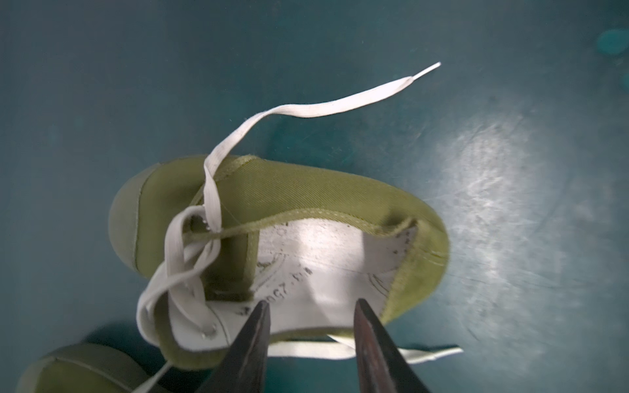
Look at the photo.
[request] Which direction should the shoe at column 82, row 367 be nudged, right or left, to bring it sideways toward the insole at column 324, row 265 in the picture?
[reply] right
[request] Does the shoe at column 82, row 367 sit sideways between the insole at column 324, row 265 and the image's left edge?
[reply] yes
